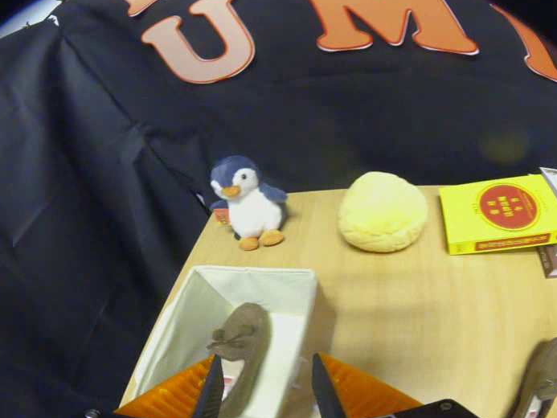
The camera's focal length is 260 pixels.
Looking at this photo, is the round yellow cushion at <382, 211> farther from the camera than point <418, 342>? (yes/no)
Yes.
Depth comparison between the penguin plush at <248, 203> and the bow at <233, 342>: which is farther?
penguin plush
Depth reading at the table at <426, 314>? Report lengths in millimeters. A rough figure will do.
344
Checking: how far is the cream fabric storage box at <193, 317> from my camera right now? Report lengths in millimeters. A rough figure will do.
340
